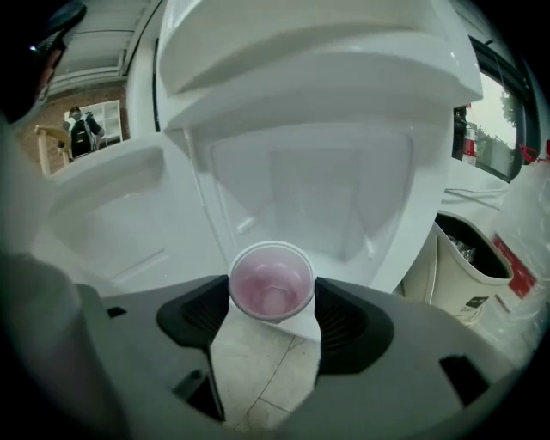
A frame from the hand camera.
[request] How far away does the spot at pixel (326, 313) sit from the point where this was shot?
[A] 10.5 centimeters
[B] 16.8 centimeters
[C] 4.1 centimeters
[D] 6.6 centimeters
[reply] [D] 6.6 centimeters
[request] How far away does the spot at pixel (230, 278) sit from the point where this was shot?
[A] 8.7 centimeters
[B] 12.3 centimeters
[reply] [A] 8.7 centimeters
[request] How far away does the spot at pixel (286, 256) sit from the point where this was shot?
[A] 10.2 centimeters
[B] 21.6 centimeters
[reply] [A] 10.2 centimeters
[request] How far away does the spot at pixel (342, 317) sit from the point where this was shot?
[A] 7.8 centimeters
[B] 5.3 centimeters
[reply] [B] 5.3 centimeters
